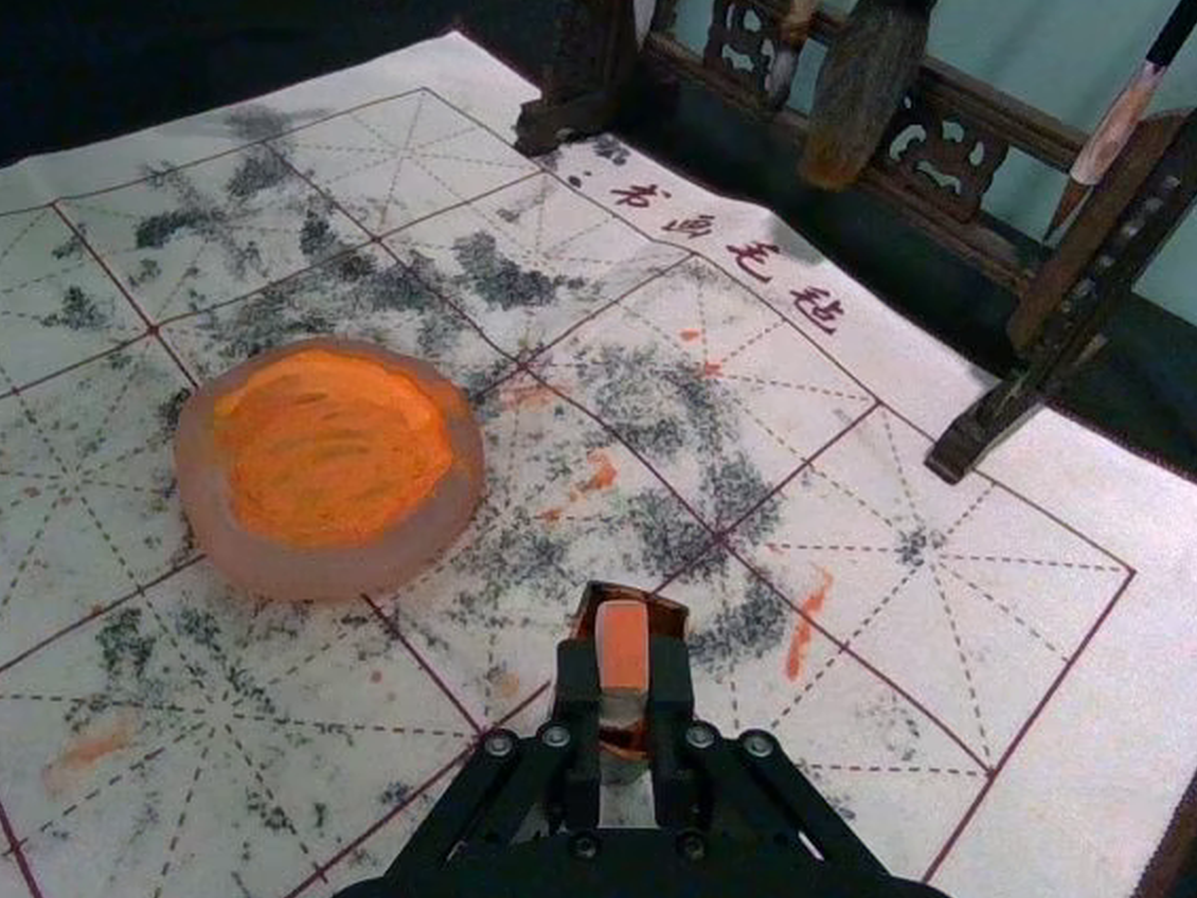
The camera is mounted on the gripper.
Tell me if the round orange-ink dish would slide into a 14 centimetres opening without touching the sides.
yep

